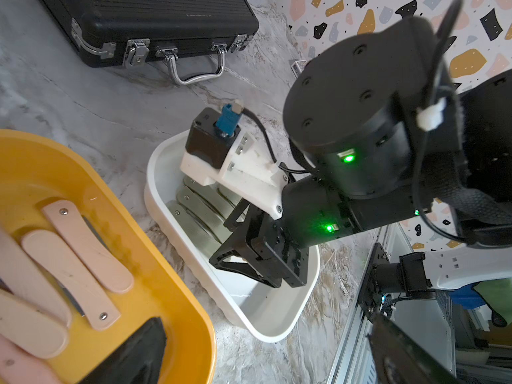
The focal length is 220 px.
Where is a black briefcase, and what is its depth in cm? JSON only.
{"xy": [145, 24], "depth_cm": 25.0}
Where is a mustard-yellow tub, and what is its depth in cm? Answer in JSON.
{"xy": [200, 324], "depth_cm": 20.4}
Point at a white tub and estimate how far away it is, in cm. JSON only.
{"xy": [274, 334], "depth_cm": 25.1}
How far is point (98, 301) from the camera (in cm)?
19.9
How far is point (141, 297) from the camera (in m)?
0.226
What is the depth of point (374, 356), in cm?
9.0
